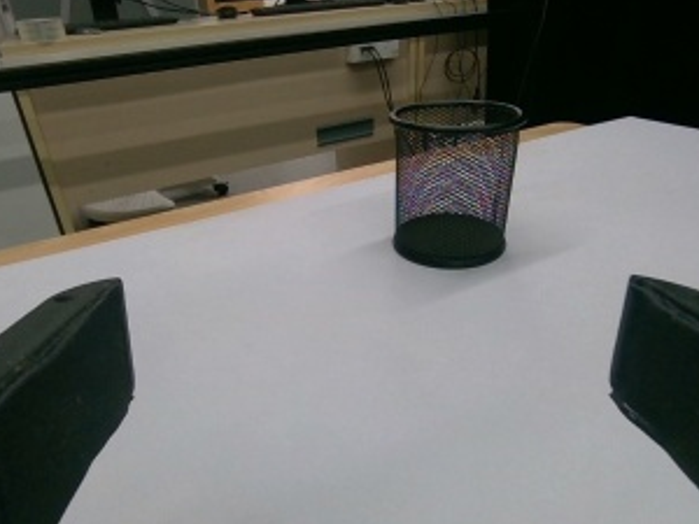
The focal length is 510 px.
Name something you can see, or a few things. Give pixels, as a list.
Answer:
- mesh cup (453,182)

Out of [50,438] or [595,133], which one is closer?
[50,438]

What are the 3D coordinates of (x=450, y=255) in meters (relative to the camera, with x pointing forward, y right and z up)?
(0.353, 0.069, 0.005)

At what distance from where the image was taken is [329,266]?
14.43 inches

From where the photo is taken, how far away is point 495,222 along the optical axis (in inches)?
13.94

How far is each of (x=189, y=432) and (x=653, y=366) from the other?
0.660 ft

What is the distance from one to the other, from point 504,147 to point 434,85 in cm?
151.4

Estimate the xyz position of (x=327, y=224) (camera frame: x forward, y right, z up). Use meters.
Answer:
(0.435, -0.020, 0.032)

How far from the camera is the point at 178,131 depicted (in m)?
1.394

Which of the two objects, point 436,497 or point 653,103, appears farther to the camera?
point 653,103

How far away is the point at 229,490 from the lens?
201mm

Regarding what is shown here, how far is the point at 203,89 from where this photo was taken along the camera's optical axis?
1376mm

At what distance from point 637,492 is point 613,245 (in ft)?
0.726

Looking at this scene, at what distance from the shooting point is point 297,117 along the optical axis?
1.551 meters

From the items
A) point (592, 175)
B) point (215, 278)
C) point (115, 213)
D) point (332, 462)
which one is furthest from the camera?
point (115, 213)

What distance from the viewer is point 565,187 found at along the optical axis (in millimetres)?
485

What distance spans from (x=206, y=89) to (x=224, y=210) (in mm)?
990

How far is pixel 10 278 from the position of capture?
0.370m
